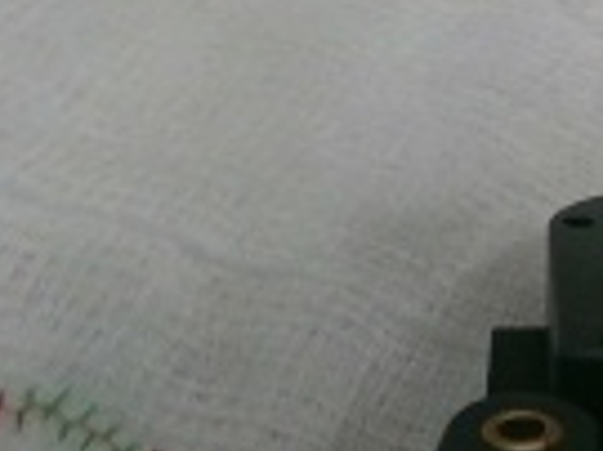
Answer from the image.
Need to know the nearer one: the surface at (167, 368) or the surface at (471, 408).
the surface at (471, 408)

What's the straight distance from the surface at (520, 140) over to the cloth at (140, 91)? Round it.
approximately 5 centimetres

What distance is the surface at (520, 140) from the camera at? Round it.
approximately 11 centimetres

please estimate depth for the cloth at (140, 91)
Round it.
approximately 13 centimetres

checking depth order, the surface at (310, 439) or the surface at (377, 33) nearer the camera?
the surface at (310, 439)

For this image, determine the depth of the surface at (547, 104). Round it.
approximately 12 centimetres

